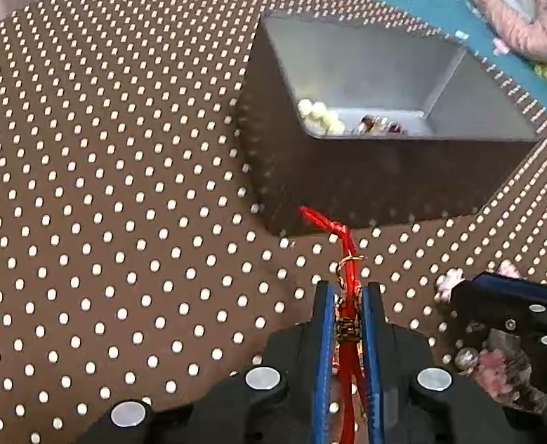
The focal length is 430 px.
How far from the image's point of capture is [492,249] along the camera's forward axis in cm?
23.7

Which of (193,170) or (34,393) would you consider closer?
(34,393)

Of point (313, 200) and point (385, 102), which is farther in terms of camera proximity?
point (385, 102)

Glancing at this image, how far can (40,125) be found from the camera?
21.4cm

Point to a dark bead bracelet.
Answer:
(381,125)

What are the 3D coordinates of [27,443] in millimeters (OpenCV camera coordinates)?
(-96, 84, 127)

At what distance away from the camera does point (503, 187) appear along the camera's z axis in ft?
0.902

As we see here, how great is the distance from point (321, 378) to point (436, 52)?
9.36 inches

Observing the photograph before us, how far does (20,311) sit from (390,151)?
0.172 meters

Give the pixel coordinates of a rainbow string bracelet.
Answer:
(346, 332)

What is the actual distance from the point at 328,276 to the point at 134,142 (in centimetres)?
12.4

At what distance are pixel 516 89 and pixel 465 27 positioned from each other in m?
0.970

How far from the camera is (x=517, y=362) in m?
0.178

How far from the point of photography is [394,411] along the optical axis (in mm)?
74

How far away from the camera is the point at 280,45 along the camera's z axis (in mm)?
223

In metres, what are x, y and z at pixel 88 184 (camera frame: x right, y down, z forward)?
(-0.093, -0.017, 0.201)

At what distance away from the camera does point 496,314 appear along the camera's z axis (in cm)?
16.6

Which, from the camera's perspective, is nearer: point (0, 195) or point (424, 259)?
point (0, 195)

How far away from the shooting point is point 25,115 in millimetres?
215
